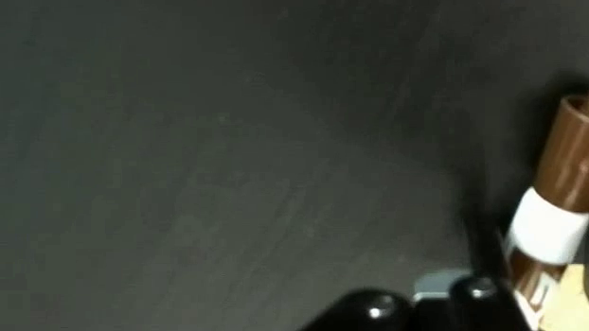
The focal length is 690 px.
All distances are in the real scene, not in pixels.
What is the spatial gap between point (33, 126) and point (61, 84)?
0.013m

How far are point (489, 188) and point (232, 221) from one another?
2.54 inches

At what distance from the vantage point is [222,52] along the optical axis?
0.159m

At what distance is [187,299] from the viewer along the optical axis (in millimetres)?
190

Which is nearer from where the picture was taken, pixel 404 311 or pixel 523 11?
pixel 404 311

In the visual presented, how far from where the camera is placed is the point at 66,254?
18.7cm

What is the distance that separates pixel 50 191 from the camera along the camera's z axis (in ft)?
0.587

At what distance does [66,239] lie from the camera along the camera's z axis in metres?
0.185

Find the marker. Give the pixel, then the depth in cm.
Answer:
(545, 226), 15.6 cm

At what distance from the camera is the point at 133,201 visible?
7.02 inches

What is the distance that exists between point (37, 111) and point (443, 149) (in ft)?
0.306

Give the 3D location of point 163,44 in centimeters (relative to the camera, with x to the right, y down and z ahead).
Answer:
(-2.8, -2.6, 16.0)

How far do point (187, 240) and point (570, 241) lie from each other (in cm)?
9.5

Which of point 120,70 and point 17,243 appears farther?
point 17,243

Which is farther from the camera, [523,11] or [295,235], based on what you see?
[295,235]

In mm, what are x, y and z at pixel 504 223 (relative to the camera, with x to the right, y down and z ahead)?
(53, 15, 172)

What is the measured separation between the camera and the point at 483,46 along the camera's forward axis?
15.2 cm

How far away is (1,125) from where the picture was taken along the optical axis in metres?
0.172
